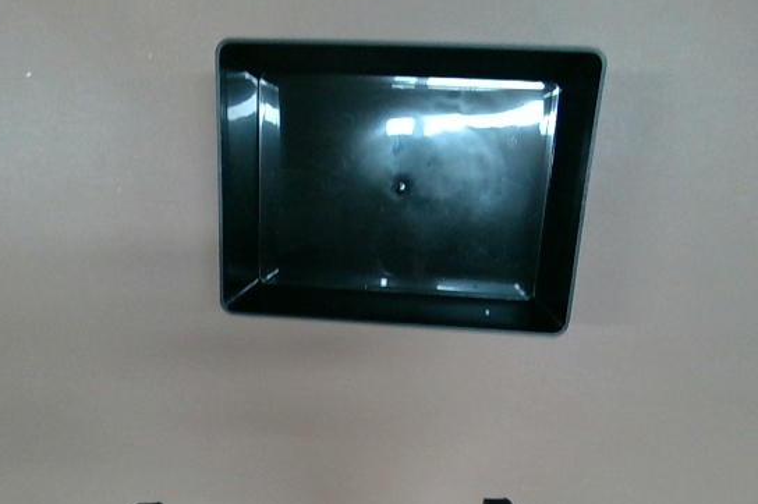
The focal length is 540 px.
[request] teleop here, will the box fit between the pads at 19 centimetres open?
[reply] no
